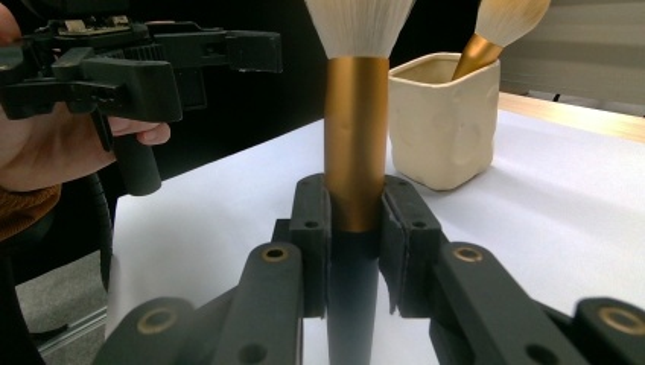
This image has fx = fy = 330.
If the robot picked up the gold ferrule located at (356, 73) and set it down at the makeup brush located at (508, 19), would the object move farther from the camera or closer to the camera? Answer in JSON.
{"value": "farther"}
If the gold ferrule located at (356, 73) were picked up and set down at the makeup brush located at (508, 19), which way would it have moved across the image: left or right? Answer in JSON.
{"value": "right"}
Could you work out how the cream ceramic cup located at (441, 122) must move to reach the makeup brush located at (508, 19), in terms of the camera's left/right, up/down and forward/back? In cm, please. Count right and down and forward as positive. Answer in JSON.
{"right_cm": 4, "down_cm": -7, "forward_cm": -3}
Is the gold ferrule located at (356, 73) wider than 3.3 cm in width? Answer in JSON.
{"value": false}
